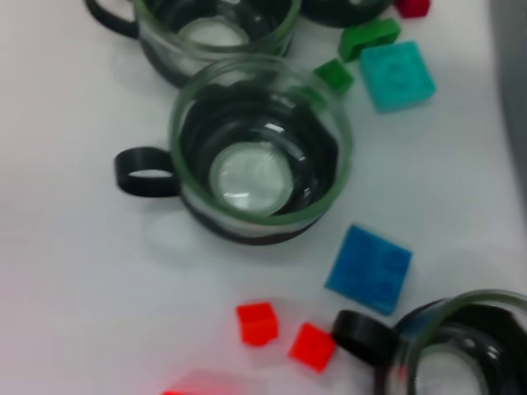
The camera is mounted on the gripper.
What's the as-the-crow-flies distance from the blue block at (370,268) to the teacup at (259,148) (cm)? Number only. 7.8
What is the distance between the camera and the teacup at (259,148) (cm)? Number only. 24.6
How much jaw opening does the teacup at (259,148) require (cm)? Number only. 7.4
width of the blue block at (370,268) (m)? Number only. 0.032
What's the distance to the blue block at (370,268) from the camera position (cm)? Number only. 22.9
